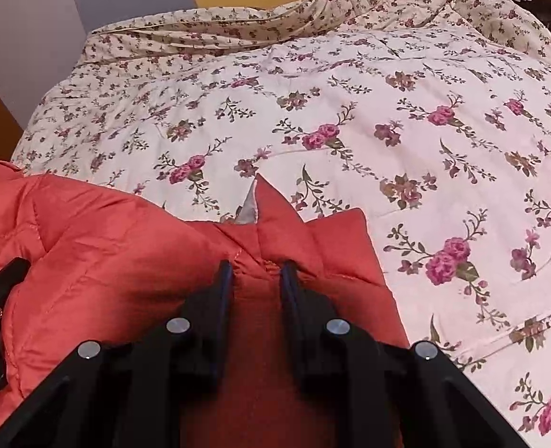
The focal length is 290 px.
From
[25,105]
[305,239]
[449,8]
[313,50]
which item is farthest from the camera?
[25,105]

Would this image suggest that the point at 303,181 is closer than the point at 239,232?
No

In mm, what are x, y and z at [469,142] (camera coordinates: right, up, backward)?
(138, 53, -168)

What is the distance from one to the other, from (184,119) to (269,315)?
207 mm

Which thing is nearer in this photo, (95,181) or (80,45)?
(95,181)

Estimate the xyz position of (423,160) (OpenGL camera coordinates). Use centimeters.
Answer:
(9.7, 3.9, -16.9)

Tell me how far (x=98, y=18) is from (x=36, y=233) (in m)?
0.89

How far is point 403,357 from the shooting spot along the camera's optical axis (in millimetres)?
73

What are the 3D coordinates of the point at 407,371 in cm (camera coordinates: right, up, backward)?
(3.7, -4.1, -6.8)

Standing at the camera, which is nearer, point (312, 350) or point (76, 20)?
point (312, 350)

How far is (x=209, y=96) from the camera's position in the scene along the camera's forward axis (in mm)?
265

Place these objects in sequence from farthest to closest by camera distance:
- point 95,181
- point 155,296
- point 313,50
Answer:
point 313,50
point 95,181
point 155,296

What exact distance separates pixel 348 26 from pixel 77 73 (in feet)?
2.53

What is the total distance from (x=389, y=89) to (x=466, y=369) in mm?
211

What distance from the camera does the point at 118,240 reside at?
0.11 meters

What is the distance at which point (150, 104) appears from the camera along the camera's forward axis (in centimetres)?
40.7

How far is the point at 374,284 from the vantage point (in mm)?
125

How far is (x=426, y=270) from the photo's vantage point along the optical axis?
132 mm

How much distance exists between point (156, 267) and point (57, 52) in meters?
1.45

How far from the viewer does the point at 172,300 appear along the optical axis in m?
0.11

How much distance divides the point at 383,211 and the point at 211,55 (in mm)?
727

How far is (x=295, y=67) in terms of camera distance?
387mm

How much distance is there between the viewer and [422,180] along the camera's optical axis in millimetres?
161
